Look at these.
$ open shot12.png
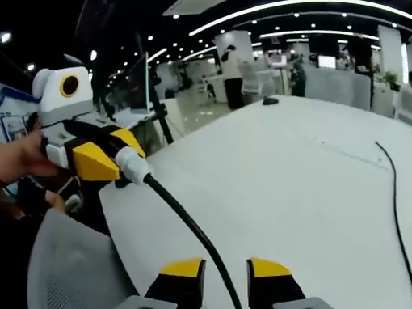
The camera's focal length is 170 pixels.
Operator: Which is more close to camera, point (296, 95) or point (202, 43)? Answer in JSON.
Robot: {"estimate": "point (296, 95)"}
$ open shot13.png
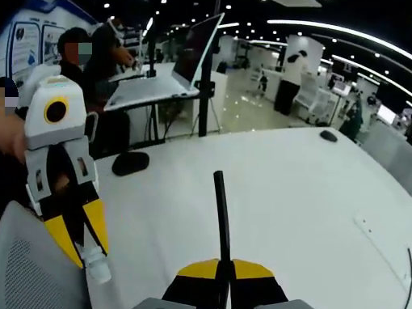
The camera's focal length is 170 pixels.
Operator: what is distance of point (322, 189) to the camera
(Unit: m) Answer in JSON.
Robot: {"estimate_m": 0.38}
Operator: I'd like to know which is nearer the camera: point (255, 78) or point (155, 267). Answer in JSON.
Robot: {"estimate": "point (155, 267)"}
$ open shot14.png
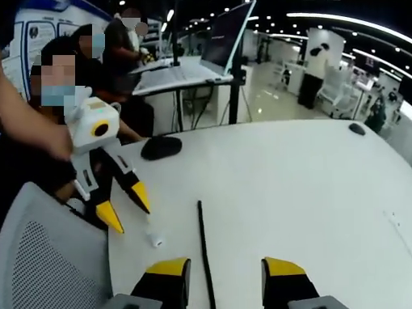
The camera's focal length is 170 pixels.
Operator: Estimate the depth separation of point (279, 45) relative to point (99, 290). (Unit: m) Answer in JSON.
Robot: {"estimate_m": 4.10}
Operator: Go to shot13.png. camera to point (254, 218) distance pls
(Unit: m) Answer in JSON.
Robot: {"estimate_m": 0.30}
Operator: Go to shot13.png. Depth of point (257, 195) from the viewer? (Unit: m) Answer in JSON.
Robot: {"estimate_m": 0.35}
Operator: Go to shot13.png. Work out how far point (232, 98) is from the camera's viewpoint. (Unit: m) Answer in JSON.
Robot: {"estimate_m": 3.83}
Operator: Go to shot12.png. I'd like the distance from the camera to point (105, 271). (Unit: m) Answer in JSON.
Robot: {"estimate_m": 0.22}
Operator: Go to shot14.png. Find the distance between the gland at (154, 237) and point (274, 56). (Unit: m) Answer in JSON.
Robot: {"estimate_m": 5.67}
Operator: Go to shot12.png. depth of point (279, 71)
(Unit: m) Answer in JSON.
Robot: {"estimate_m": 3.21}
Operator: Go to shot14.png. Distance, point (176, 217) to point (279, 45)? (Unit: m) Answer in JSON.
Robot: {"estimate_m": 5.83}
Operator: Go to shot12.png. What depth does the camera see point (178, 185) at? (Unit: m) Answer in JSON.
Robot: {"estimate_m": 0.44}
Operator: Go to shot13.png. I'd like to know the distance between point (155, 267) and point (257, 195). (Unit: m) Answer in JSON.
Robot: {"estimate_m": 0.25}
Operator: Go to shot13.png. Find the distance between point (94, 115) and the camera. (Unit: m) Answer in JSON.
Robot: {"estimate_m": 0.99}
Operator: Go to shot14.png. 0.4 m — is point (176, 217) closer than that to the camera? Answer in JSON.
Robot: {"estimate": true}
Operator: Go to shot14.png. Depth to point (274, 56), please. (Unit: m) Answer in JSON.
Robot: {"estimate_m": 4.38}
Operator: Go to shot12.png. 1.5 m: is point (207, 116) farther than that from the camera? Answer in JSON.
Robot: {"estimate": true}
